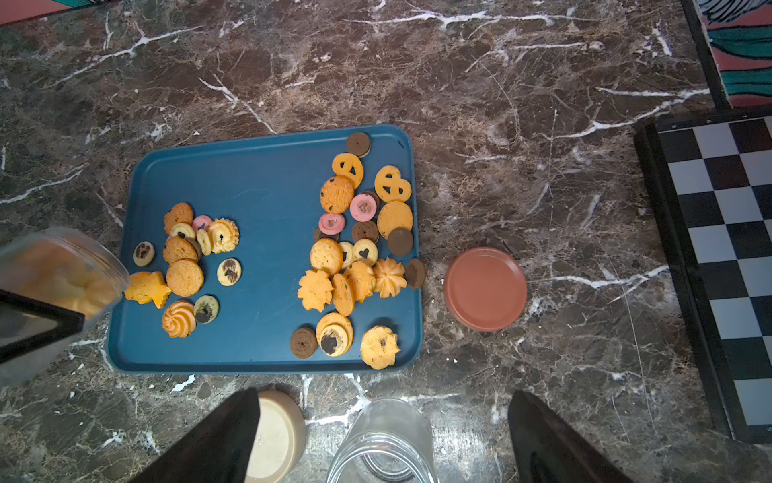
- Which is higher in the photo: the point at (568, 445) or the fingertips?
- the fingertips
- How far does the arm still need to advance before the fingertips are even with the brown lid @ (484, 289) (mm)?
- 171mm
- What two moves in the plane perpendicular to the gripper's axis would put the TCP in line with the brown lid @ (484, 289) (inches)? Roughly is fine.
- right 4in and down 3in
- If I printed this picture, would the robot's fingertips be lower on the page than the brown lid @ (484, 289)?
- yes
